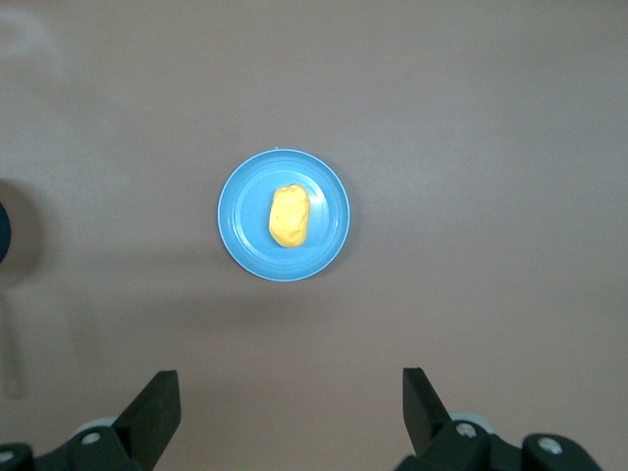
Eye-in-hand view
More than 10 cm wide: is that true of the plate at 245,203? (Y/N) Y.
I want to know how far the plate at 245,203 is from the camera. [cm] 58.6 cm.
